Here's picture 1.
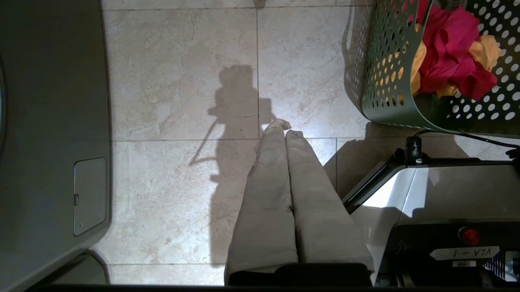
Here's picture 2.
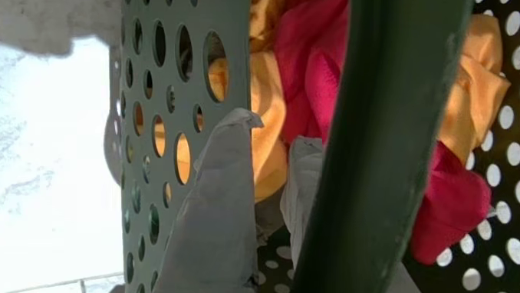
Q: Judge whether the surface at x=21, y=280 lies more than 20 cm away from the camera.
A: yes
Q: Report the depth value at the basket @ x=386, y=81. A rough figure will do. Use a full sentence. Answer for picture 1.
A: Seen from the camera, the basket @ x=386, y=81 lies at a depth of 52 cm.
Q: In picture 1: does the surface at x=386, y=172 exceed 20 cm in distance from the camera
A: yes
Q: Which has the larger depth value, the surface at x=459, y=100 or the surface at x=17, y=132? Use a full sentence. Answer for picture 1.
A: Of the pair the surface at x=459, y=100 and the surface at x=17, y=132, the one farther out is the surface at x=459, y=100.
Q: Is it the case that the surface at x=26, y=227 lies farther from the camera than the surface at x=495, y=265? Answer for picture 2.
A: yes
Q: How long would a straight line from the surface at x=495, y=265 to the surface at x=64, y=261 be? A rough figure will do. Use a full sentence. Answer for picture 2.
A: The direct distance between the surface at x=495, y=265 and the surface at x=64, y=261 works out to 33 cm.
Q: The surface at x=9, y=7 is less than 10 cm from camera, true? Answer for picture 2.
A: no
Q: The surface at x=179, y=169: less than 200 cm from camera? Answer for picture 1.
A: yes
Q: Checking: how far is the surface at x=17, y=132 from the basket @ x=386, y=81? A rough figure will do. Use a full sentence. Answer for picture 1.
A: As the crow flies, the surface at x=17, y=132 to the basket @ x=386, y=81 is 68 cm.
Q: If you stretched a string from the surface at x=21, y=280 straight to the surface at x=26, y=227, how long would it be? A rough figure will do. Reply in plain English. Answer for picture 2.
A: Straight-line distance, the surface at x=21, y=280 to the surface at x=26, y=227: 5 cm.
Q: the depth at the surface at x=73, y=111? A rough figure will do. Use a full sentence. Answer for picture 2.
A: Along the camera's viewing axis, the surface at x=73, y=111 is 38 cm out.
